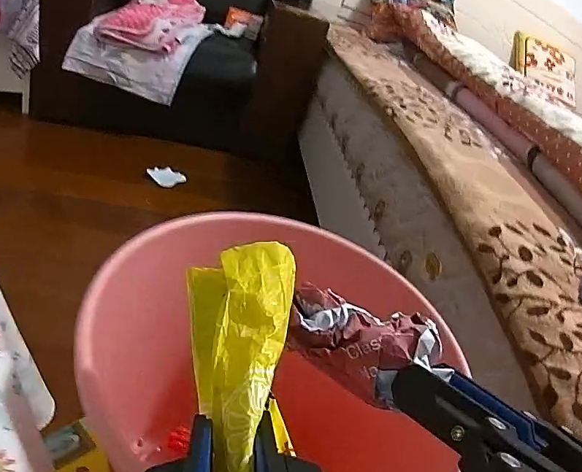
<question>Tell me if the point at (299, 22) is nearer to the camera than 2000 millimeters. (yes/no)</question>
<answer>yes</answer>
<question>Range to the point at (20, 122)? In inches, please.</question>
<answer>52.8 inches</answer>
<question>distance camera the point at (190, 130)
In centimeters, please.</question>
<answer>142.8 centimeters</answer>
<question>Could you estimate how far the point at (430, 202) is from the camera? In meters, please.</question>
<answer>0.660 meters</answer>
